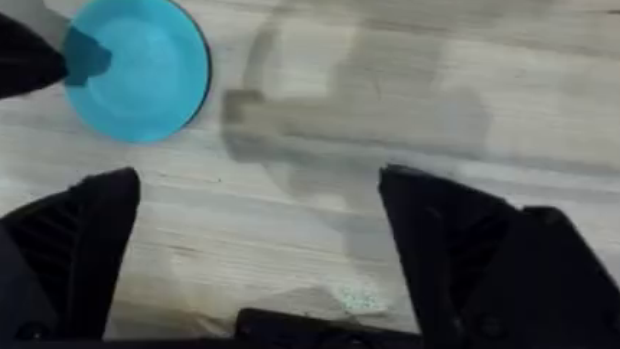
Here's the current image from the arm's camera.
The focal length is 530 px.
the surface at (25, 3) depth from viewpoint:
37.7 cm
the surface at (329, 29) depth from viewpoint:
38.8 cm
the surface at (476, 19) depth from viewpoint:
38.8 cm
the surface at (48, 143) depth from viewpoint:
40.8 cm
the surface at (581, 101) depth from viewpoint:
40.7 cm
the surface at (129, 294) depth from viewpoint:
44.8 cm
